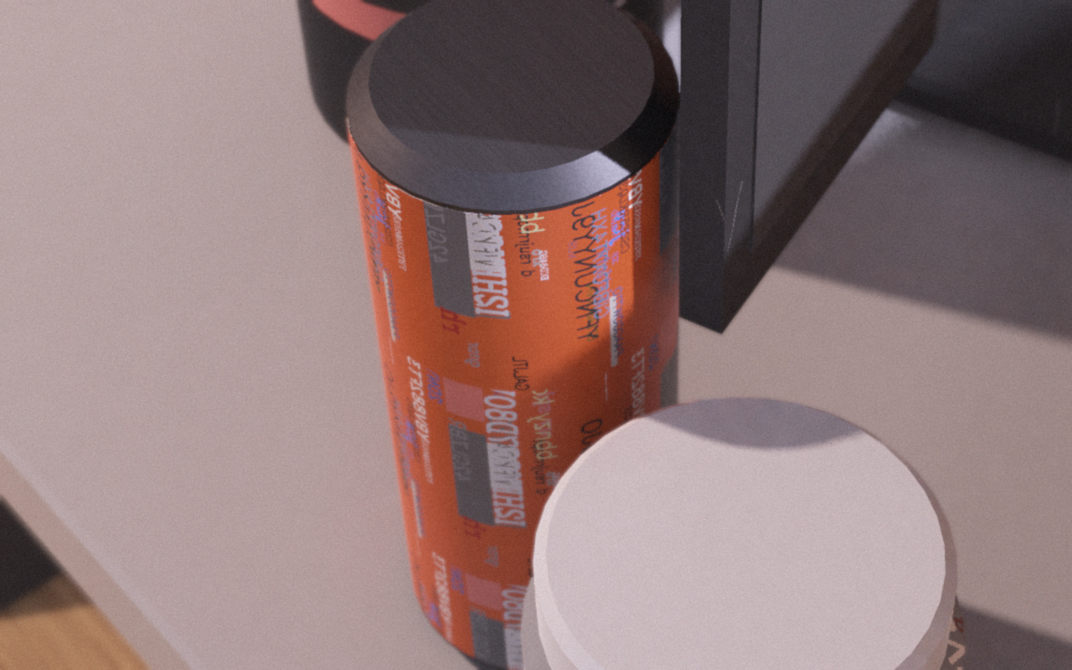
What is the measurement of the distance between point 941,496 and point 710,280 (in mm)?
125

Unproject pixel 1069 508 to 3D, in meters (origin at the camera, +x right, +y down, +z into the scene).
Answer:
(0.109, 0.035, 0.463)

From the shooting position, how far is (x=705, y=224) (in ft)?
1.161

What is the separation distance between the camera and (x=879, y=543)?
0.340 metres

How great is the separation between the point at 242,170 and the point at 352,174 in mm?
26

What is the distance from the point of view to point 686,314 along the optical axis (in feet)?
1.220

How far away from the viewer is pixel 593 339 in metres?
0.369

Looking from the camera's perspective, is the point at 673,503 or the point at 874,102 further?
the point at 874,102

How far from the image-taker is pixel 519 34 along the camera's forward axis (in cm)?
36.4

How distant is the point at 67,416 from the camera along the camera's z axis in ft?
1.611

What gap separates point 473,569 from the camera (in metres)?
0.416

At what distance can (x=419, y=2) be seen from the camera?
0.494m

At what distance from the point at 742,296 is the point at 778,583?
0.057 m

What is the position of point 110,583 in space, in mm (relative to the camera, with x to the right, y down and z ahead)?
(-88, 51, 469)

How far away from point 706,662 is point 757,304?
0.613ft

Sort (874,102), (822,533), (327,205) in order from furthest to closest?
(327,205)
(874,102)
(822,533)

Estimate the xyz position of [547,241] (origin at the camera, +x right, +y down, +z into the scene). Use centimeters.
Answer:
(0.2, -1.4, 34.9)

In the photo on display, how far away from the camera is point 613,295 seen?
1.194 ft

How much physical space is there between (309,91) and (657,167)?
0.219 m

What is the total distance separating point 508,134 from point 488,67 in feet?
0.052

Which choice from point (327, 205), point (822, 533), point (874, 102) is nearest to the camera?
point (822, 533)

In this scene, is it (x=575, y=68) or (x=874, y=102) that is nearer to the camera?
(x=575, y=68)
